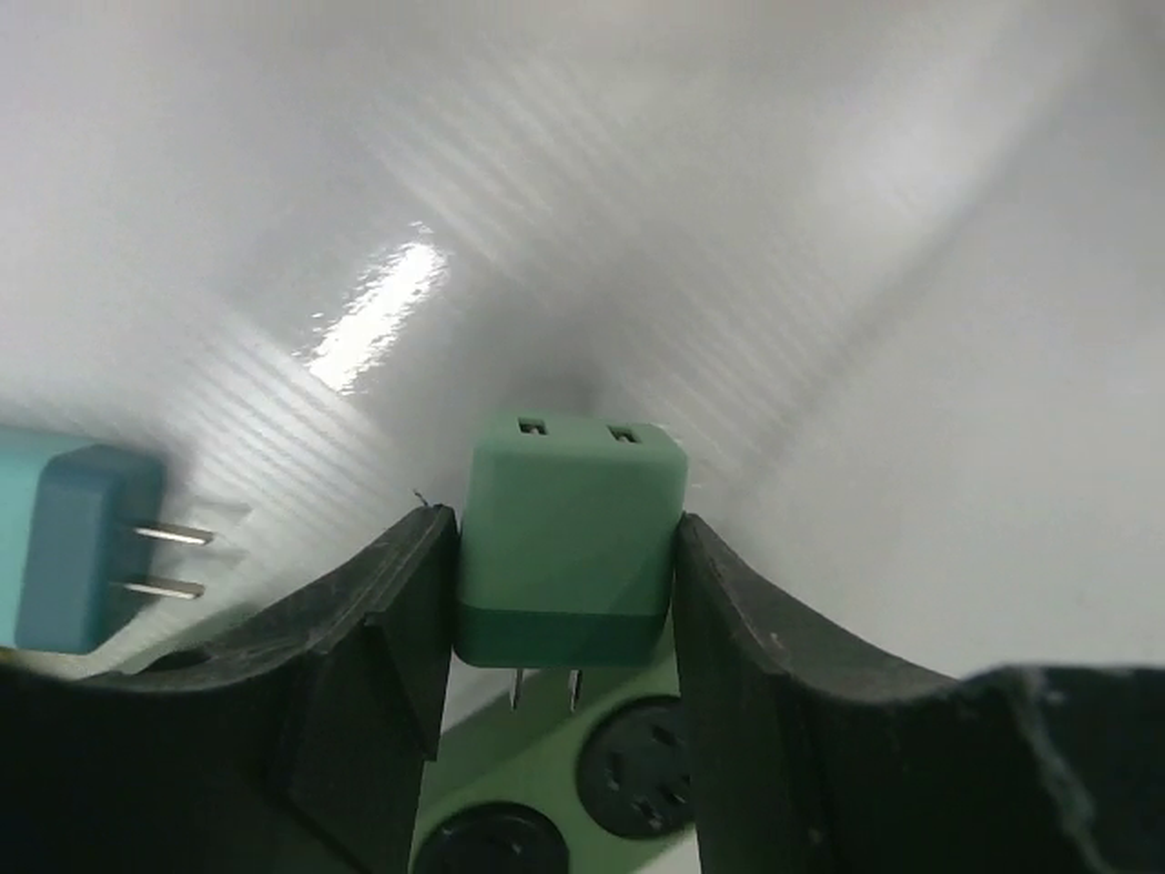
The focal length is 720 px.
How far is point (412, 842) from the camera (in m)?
0.10
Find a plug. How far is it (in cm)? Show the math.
Position in the image: (82, 499)
Edge pixels: (106, 447), (106, 638)
Size in the image = 638 − 447 = 191 px
Real size ≈ 4.1 cm
Distance = focal length × real size ÷ size in the image = 720 × 4.1 ÷ 191 = 15.5 cm
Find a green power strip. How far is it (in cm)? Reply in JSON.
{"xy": [506, 754], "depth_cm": 16.5}
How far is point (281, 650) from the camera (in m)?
0.07
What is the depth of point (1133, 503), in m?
0.22
